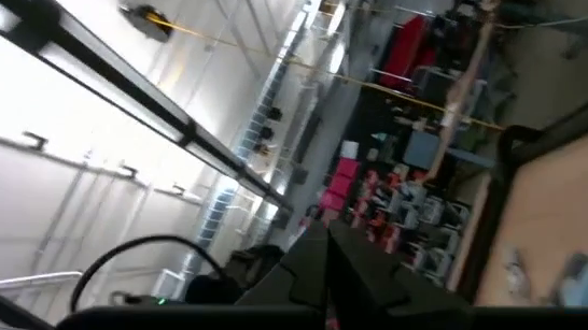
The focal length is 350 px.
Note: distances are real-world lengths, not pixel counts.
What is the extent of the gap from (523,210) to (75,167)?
9.120ft

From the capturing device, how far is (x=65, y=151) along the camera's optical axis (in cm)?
239.3

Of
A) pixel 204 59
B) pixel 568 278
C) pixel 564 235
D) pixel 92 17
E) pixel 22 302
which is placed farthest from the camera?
pixel 204 59

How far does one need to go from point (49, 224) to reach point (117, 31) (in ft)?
4.859

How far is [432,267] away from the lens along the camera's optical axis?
221.2cm

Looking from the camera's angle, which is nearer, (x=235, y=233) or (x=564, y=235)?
(x=564, y=235)

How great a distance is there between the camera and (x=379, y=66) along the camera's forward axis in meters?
4.871

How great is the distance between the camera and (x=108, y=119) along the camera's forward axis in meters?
2.622

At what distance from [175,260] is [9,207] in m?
2.035

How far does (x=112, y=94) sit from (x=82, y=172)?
133.6cm

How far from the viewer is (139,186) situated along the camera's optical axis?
10.597 feet

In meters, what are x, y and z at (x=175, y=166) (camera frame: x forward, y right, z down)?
(3.570, -1.221, 0.012)

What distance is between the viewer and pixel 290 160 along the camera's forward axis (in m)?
4.924

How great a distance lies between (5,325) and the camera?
0.781 meters

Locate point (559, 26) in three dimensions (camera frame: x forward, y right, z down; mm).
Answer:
(2502, 1878, -982)

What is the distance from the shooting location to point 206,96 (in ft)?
11.799

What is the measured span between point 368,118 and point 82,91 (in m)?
3.697

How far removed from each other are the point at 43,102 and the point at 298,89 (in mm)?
3354

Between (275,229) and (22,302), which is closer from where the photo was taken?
(22,302)

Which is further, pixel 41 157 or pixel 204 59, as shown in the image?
pixel 204 59

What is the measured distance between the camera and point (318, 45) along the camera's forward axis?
4929 millimetres

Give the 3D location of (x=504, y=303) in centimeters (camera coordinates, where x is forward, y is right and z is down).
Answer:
(54.4, 33.1, 21.9)

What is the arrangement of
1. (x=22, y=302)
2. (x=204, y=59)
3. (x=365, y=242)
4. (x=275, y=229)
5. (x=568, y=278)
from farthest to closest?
1. (x=275, y=229)
2. (x=204, y=59)
3. (x=22, y=302)
4. (x=568, y=278)
5. (x=365, y=242)
